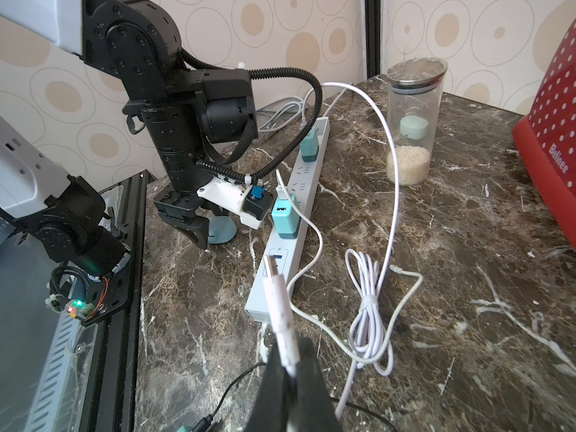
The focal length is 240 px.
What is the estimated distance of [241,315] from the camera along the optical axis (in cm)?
31.1

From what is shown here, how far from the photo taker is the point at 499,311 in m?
0.239

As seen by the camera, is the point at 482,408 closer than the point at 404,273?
Yes

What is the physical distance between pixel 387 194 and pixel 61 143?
715 millimetres

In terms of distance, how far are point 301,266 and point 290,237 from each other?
0.136 ft

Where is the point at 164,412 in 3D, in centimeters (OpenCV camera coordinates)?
(-13.2, 19.5, 26.1)

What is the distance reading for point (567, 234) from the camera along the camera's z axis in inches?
9.97

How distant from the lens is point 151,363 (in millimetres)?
301

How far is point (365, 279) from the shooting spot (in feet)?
0.929

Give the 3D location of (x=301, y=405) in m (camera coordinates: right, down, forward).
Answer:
(0.004, 0.046, 0.063)

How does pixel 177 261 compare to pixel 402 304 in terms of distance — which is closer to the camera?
pixel 402 304

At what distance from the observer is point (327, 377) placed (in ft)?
0.795

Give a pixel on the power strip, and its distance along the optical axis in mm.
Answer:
(303, 175), 418 mm

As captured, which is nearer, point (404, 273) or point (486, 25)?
point (404, 273)

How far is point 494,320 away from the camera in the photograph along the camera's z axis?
9.31 inches

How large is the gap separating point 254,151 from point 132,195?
0.310 m

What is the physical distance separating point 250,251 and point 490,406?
0.999ft

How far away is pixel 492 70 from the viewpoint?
48.1cm
